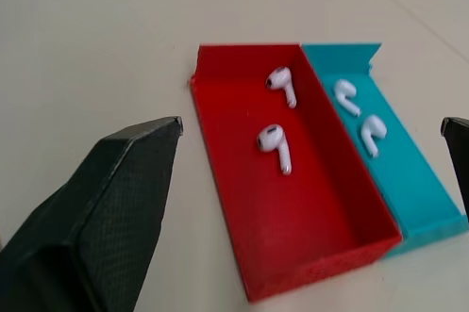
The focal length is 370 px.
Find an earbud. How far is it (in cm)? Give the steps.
Pixel: (272, 138)
Endpoints: (262, 130), (290, 158)
Apparent span = sqrt((290 - 262)**2 + (158 - 130)**2) = 40 px
Real span ~ 2.5 cm
Depth = focal length * real span / apparent span = 370 * 2.5 / 40 = 23.1 cm
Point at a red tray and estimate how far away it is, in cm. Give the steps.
Pixel: (304, 227)
Endpoints: (253, 45), (327, 276)
Apparent span = sqrt((327 - 253)**2 + (276 - 45)**2) = 243 px
Real span ~ 14.9 cm
Depth = focal length * real span / apparent span = 370 * 14.9 / 243 = 22.7 cm
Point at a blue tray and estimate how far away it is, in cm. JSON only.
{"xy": [400, 180], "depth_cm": 24.9}
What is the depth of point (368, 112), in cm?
28.7
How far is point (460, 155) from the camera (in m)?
0.09
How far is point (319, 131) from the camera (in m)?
0.25
